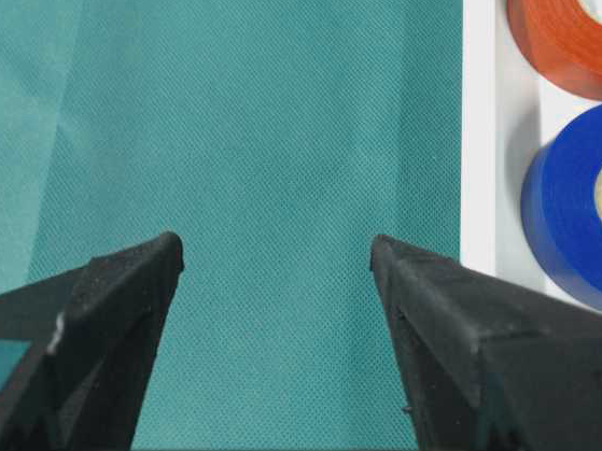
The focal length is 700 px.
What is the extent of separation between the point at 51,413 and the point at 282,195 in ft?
0.563

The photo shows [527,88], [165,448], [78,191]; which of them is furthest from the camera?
[527,88]

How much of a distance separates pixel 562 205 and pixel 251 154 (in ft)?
0.363

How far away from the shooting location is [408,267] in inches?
5.08

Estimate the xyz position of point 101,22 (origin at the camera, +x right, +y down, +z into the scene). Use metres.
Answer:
(-0.076, -0.078, 0.266)

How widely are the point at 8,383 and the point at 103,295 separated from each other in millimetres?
29

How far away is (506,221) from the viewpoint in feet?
0.839

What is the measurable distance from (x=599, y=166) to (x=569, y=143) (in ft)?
0.042

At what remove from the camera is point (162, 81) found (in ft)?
0.860

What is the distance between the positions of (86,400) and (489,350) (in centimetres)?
6.9

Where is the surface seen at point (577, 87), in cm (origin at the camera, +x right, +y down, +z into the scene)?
(10.4, -5.2, 26.5)

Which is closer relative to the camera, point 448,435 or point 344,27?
point 448,435

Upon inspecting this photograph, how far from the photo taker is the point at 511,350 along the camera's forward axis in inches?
3.44

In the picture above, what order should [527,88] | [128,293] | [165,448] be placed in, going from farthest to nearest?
[527,88] → [165,448] → [128,293]

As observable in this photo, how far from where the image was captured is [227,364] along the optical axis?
23.7 cm

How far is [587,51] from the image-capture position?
0.835ft

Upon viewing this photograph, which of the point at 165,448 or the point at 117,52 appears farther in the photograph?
the point at 117,52

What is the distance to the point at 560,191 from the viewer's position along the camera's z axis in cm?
24.0

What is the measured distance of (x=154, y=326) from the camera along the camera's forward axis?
0.136 m

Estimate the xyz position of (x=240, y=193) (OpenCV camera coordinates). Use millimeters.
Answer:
(-22, -12, 253)

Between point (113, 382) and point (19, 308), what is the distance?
0.030 metres

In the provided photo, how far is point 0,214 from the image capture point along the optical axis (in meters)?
0.244

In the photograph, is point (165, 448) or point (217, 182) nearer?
point (165, 448)
